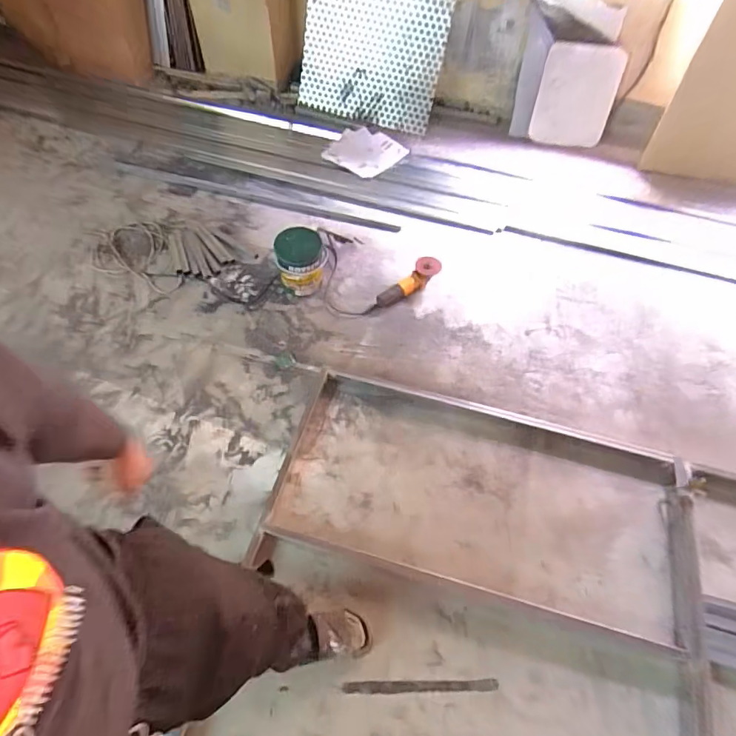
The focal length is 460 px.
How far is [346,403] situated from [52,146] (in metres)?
1.75

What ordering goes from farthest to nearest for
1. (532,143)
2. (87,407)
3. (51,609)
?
(532,143) > (87,407) > (51,609)

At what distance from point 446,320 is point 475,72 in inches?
45.75

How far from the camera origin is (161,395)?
1.47 m

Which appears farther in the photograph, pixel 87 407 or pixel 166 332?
pixel 166 332

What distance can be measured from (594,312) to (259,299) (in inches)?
47.85

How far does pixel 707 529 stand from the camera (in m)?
1.26

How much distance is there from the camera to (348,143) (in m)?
2.05

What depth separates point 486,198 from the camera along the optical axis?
190.5 centimetres

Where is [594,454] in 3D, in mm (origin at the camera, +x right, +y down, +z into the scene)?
(689, 262, 1390)

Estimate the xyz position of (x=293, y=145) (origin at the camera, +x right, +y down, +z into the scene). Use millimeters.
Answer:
(-332, -992, 2041)

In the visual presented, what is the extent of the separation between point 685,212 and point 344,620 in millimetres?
1922

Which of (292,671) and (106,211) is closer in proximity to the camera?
(292,671)

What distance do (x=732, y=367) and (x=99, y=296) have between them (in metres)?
2.19

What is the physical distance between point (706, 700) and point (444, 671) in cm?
65.0

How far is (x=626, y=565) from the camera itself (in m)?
1.25

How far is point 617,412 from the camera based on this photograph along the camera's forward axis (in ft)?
4.78

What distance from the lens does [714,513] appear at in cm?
128.2

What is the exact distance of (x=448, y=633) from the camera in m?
1.18

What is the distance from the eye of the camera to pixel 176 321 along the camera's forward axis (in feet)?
5.24

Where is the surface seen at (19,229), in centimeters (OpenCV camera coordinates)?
(-135.4, -54.0, 178.0)

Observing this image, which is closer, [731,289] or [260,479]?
[260,479]

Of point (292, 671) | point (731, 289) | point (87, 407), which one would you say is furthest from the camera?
point (731, 289)
